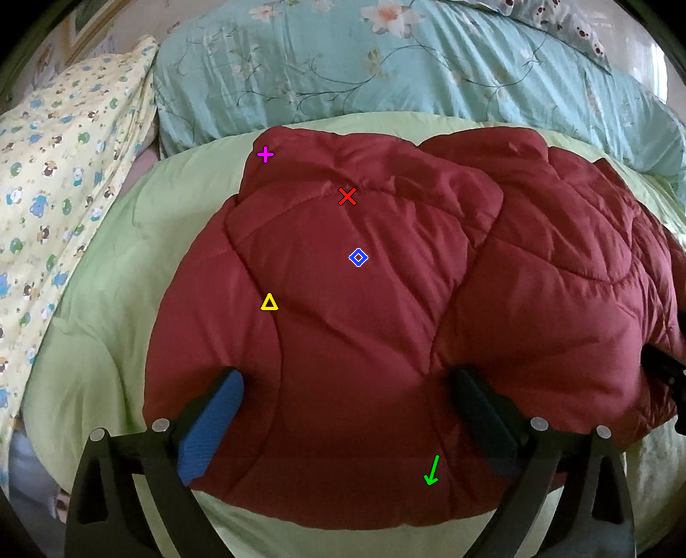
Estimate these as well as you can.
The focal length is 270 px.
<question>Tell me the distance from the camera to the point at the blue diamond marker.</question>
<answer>I'd estimate 12.7 cm.</answer>
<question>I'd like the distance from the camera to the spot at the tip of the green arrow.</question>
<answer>Roughly 7.6 cm from the viewpoint.</answer>
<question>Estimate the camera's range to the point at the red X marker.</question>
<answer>15.2 cm.</answer>
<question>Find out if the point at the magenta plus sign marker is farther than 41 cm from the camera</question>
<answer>no</answer>
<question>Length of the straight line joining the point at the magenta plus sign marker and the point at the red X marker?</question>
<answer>Estimated: 10.2 cm.</answer>
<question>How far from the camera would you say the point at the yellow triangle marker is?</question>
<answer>It's roughly 12.6 cm from the lens.</answer>
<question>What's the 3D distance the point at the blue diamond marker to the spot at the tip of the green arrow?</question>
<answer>Close to 10.6 cm.</answer>
